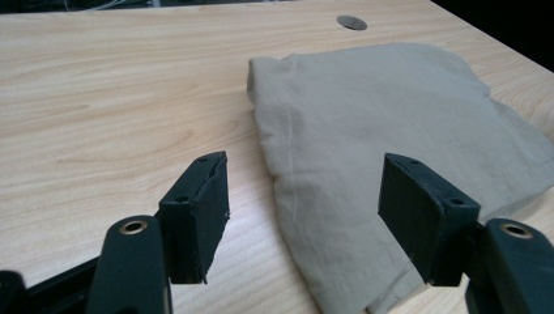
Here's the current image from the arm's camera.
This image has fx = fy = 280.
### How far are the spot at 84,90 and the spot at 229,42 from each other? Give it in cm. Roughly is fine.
about 17 cm

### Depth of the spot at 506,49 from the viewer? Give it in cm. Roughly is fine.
about 47 cm

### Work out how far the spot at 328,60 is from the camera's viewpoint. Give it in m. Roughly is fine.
about 0.25 m

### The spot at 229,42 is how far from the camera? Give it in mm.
about 351 mm

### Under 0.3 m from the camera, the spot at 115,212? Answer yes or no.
yes

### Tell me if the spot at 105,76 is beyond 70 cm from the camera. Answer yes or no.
no

